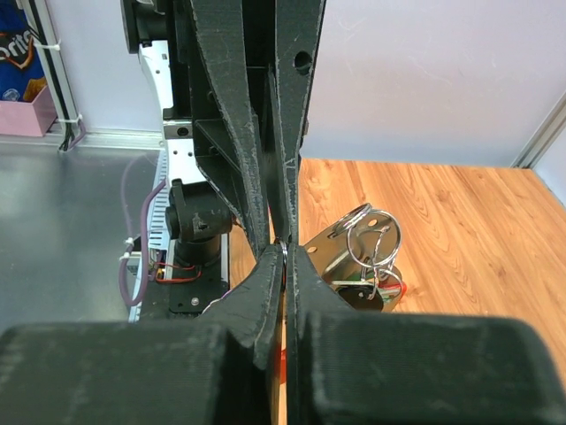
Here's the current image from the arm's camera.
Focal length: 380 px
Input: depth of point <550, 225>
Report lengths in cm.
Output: 75.0cm, roughly.
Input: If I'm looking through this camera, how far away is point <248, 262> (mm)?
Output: Estimated at 588mm.
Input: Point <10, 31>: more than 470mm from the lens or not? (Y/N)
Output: Y
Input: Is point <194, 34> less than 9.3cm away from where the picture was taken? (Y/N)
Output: N
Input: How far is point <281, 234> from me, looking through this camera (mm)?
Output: Point <281, 234> sits about 149mm away.
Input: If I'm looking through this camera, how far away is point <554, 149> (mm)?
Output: It's about 846mm away.
